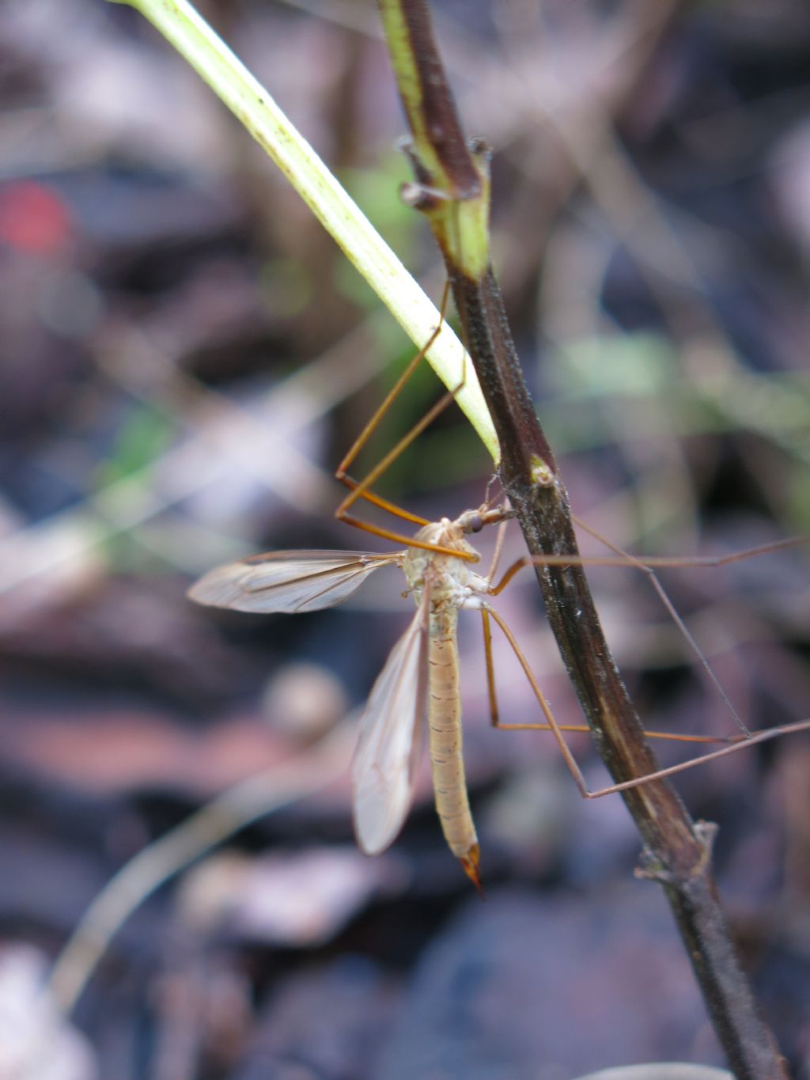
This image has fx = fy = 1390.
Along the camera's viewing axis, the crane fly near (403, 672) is 7cm out.
